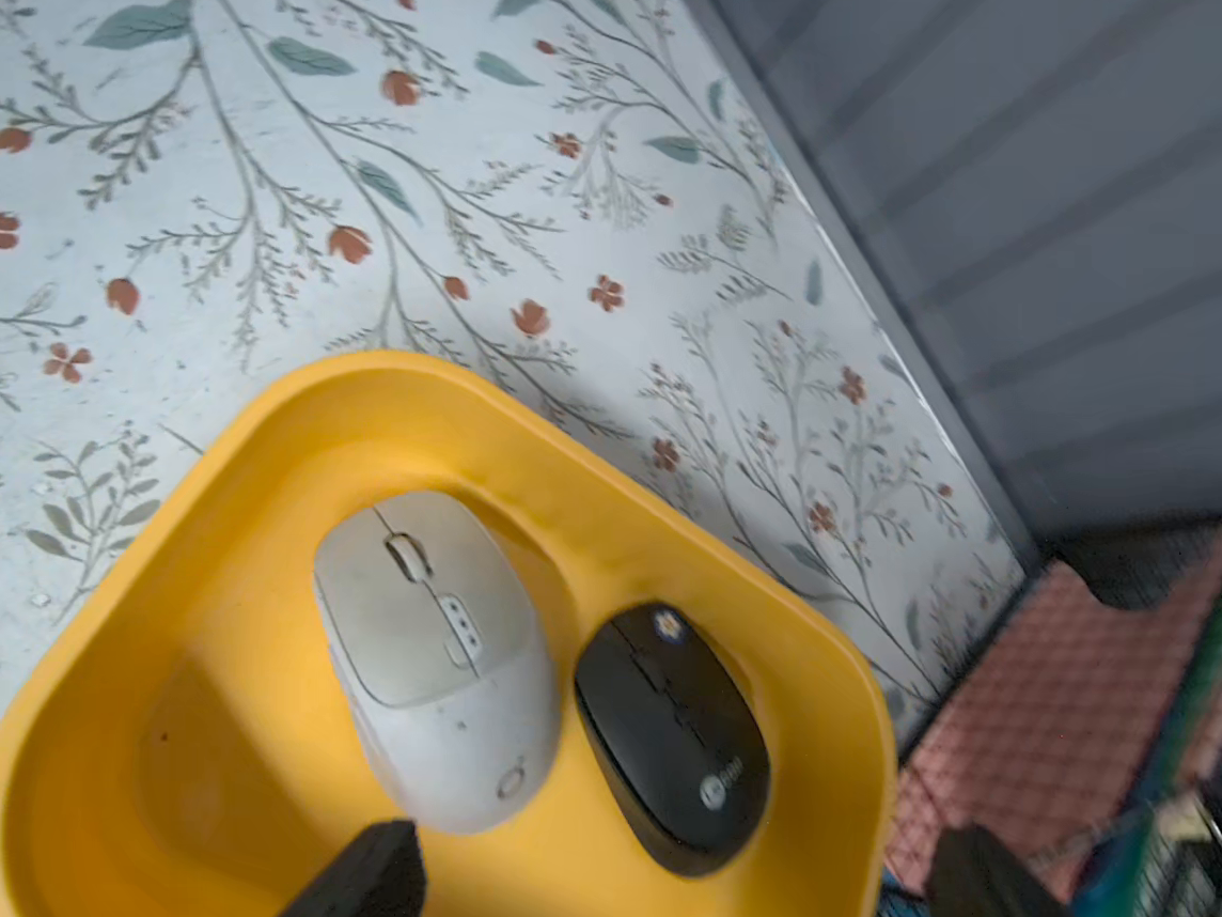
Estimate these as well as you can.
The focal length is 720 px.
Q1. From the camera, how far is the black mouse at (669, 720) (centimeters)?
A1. Around 26.2 cm.

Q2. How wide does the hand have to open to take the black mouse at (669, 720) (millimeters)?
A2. About 59 mm across.

